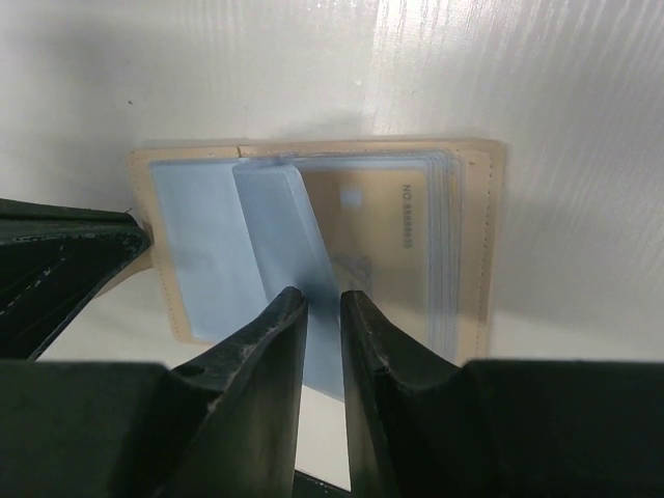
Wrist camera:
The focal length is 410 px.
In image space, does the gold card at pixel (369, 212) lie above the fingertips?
Yes.
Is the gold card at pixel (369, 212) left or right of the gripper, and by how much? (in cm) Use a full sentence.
To line the gripper up with the gold card at pixel (369, 212), it needs to move 1.8 centimetres right.
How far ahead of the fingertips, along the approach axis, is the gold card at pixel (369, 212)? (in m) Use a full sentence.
The gripper's remaining advance to be level with the gold card at pixel (369, 212) is 0.039 metres.
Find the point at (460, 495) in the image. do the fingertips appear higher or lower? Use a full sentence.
In the image, the fingertips appear higher than the point at (460, 495).
